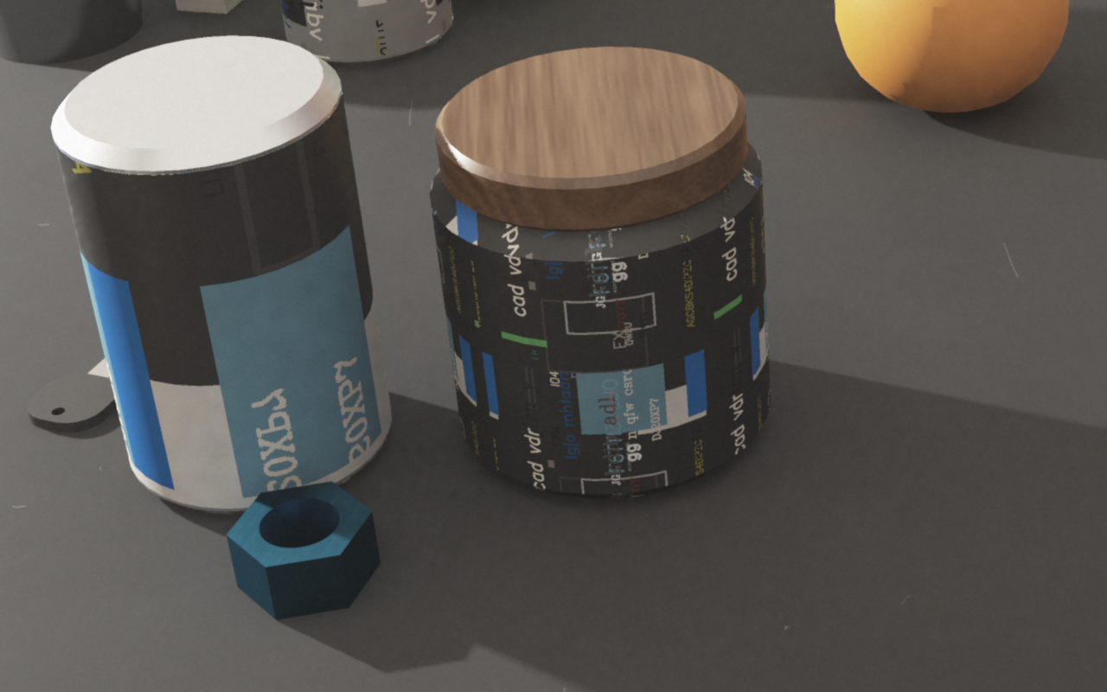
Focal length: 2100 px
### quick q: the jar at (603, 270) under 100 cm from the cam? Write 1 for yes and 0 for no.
1

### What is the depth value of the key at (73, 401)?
around 61 cm

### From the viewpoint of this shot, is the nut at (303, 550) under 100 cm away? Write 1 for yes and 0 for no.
1

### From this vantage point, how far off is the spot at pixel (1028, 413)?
around 57 cm

